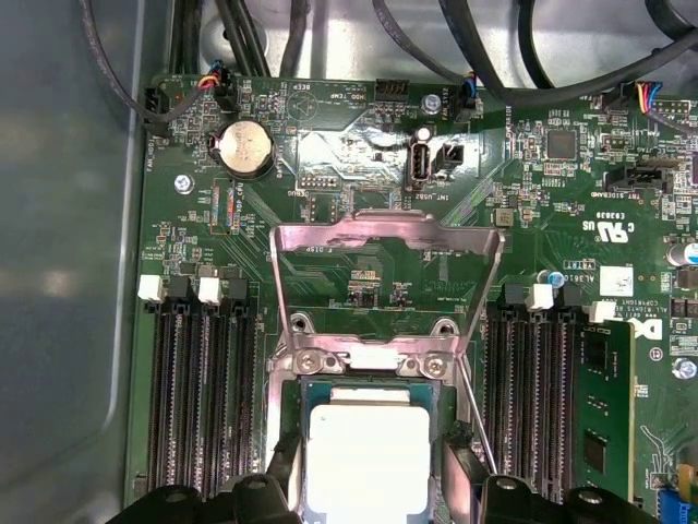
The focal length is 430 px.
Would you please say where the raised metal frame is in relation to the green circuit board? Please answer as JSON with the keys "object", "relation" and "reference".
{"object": "raised metal frame", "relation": "on", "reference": "green circuit board"}
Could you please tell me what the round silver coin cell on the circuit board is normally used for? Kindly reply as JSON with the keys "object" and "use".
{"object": "coin cell battery", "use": "keeping the clock and settings powered when the computer is off"}
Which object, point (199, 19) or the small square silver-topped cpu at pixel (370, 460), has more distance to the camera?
point (199, 19)
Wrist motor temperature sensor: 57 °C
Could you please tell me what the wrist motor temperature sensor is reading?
The wrist motor temperature sensor is reading 57 °C.
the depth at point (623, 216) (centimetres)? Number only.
16.9
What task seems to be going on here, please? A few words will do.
Installing or removing a processor
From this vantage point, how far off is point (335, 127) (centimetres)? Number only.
17.0
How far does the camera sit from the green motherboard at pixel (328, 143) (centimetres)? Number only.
17.0
